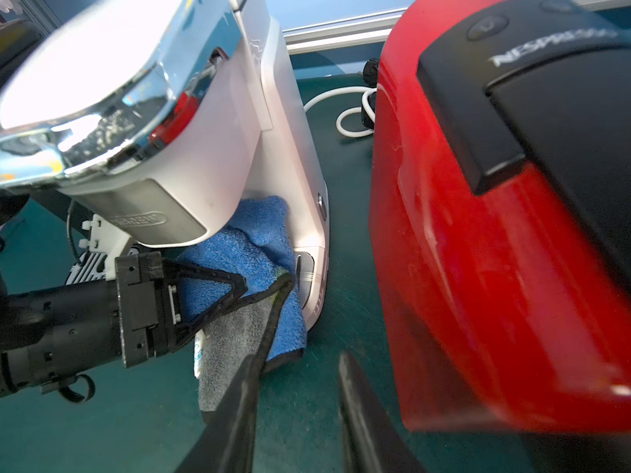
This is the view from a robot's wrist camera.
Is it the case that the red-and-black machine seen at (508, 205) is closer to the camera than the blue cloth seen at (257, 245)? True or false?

true

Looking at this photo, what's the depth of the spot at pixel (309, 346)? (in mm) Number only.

251

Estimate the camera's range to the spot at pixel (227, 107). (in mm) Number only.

147

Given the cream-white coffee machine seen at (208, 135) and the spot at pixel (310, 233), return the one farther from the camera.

spot at pixel (310, 233)

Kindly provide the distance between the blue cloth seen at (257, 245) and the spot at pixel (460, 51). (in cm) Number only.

19.5

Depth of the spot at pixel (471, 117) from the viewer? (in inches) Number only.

3.7

